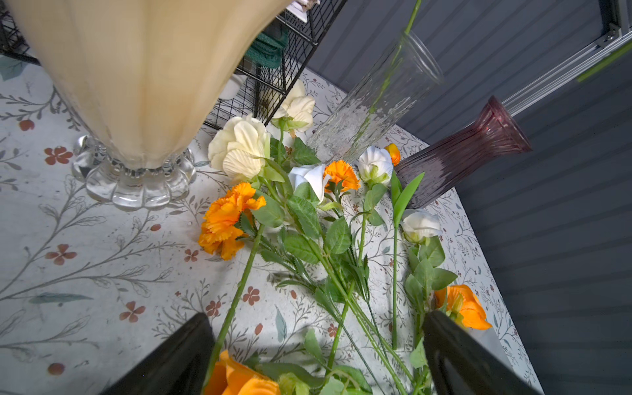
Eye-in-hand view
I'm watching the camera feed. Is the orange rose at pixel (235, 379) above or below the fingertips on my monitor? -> below
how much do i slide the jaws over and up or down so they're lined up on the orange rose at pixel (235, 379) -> 5.0 centimeters to the left / 6.8 centimeters down
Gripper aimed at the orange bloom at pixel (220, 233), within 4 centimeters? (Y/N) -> N
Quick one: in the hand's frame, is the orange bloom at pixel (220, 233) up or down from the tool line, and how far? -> 2.5 centimeters down
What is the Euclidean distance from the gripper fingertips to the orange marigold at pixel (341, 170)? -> approx. 25.1 centimeters
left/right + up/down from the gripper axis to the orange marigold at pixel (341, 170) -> 3.8 centimeters to the right / 2.7 centimeters down
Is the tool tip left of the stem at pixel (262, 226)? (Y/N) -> N
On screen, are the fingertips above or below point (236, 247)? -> below
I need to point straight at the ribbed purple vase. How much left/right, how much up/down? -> 26.6 centimeters to the right / 1.3 centimeters up
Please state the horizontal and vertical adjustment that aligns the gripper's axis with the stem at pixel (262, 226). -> 5.6 centimeters to the left / 4.3 centimeters down
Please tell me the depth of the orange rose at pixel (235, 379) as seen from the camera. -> approx. 13.7 centimeters
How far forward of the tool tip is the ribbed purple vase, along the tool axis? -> approx. 27.2 centimeters
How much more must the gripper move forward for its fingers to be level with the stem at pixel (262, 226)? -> approx. 13.3 centimeters
